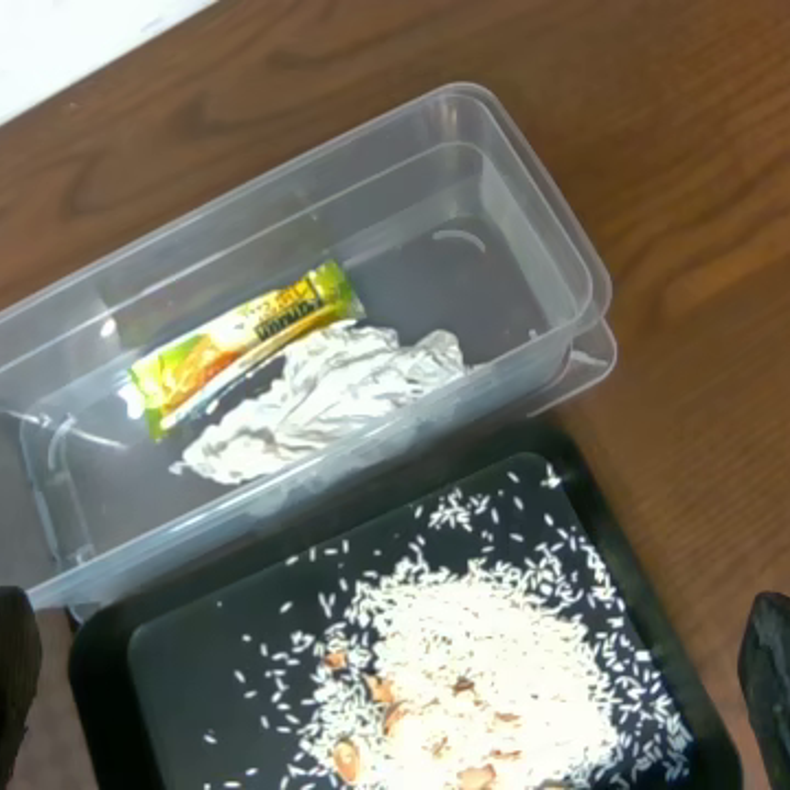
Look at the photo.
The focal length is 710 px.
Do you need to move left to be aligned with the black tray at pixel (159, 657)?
yep
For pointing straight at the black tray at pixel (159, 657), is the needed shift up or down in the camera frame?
down
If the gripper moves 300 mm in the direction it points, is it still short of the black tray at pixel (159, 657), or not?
nope
